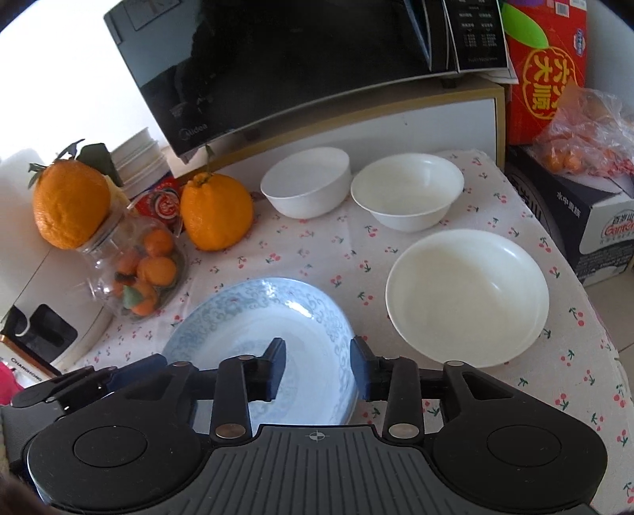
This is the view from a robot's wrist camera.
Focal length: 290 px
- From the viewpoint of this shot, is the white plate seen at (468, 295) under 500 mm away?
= Yes
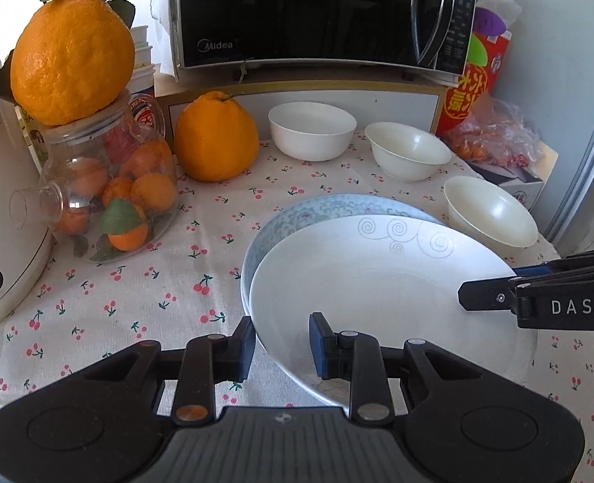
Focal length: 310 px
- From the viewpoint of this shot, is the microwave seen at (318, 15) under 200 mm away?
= No
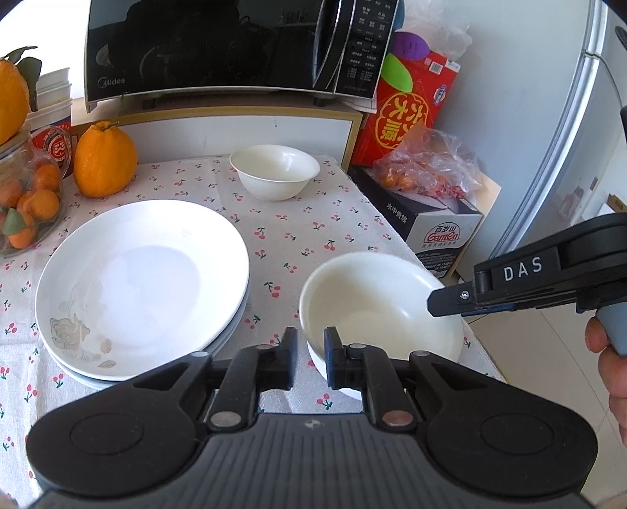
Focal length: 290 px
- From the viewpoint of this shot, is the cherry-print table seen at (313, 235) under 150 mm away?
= No
